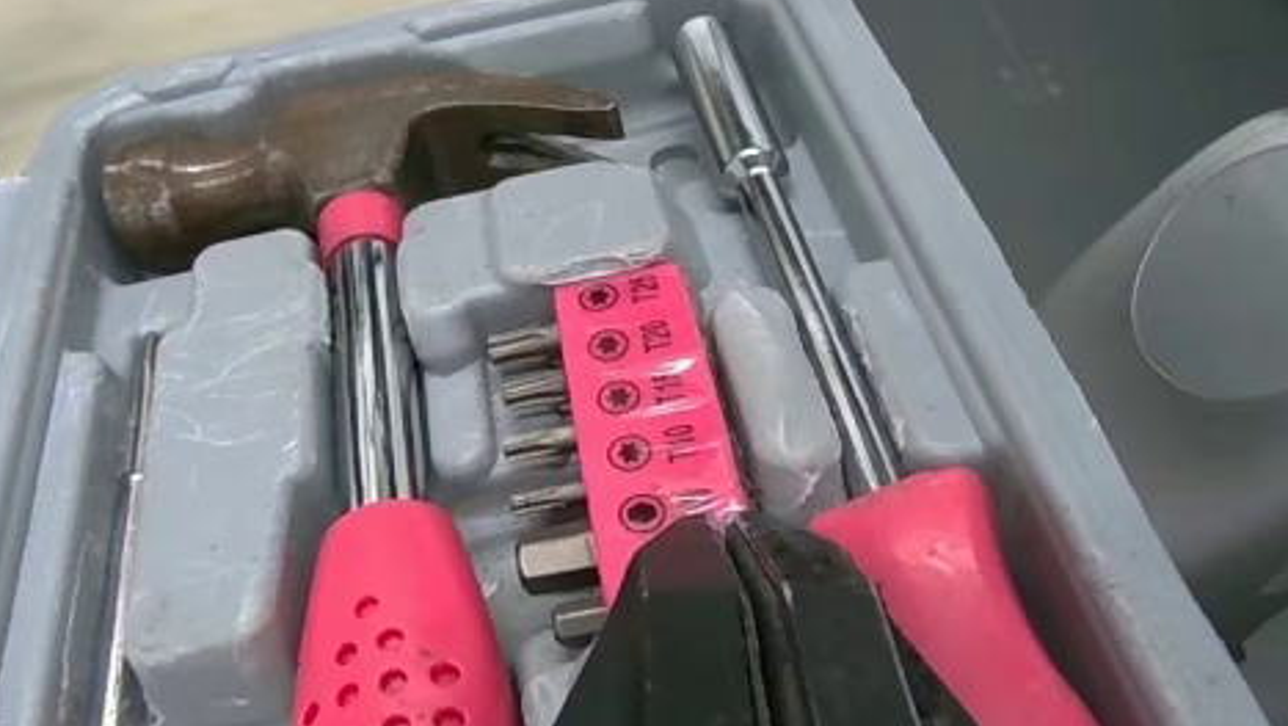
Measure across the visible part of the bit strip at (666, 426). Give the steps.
True span: about 1.5 cm
Edges: (578, 447), (722, 413)
Apparent span = sqrt((722 - 578)^2 + (447 - 413)^2) = 148 px
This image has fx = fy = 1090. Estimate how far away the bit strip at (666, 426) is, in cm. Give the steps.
Distance = focal length * true span / apparent span = 1090 * 1.5 / 148 = 11.0 cm
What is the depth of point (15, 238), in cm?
13.0
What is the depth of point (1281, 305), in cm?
23.9
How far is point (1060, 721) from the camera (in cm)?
8.7
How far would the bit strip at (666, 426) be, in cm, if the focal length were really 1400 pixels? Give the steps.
Distance = focal length * true span / apparent span = 1400 * 1.5 / 148 = 14.2 cm
